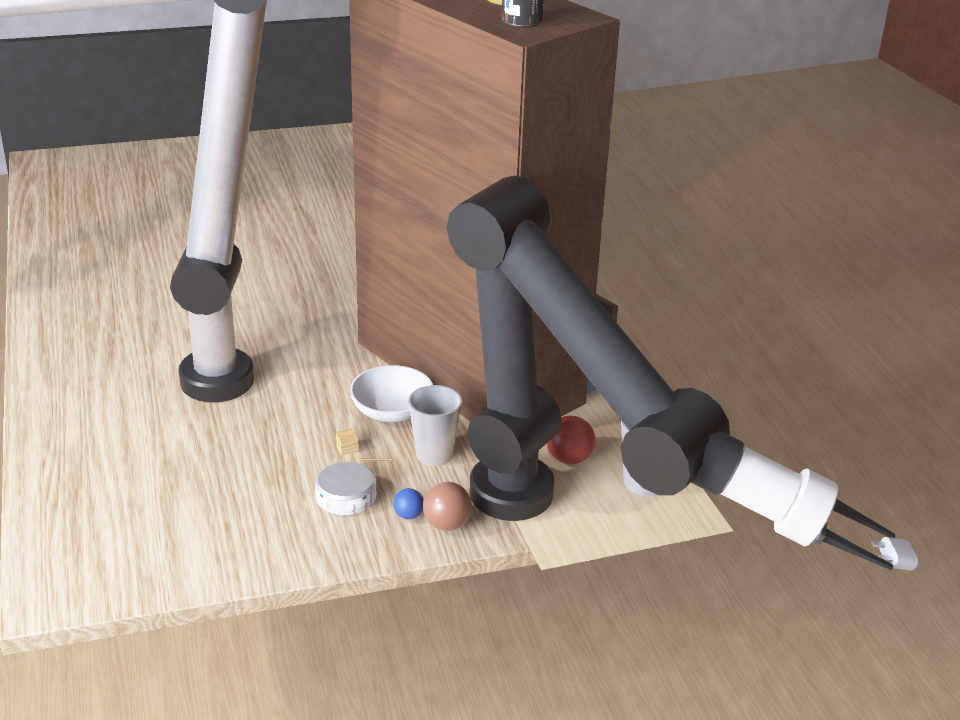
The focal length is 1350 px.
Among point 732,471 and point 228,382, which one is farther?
point 228,382

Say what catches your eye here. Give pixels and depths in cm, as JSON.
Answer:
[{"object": "cube", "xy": [347, 442], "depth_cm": 197.2}]

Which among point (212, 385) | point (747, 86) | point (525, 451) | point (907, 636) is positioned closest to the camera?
point (525, 451)

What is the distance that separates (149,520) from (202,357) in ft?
1.022

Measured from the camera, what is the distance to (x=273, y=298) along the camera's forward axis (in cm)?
234.5

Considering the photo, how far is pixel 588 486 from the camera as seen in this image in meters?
1.937

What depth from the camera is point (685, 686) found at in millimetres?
2575

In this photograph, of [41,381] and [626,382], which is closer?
[626,382]

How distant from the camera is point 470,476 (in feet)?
6.227

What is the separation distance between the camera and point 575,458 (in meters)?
1.948

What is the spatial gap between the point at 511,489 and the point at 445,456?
0.458 feet

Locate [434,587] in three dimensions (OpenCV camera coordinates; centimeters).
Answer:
(-9.4, 47.0, 278.2)

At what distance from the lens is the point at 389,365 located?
2112 millimetres

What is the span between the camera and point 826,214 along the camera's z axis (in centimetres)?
423.2

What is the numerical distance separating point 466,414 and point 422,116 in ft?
1.524

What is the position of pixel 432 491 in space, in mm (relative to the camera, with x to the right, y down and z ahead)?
(-64, 178, 1825)

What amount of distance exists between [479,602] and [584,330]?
4.175ft

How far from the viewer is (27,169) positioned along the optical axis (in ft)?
8.979
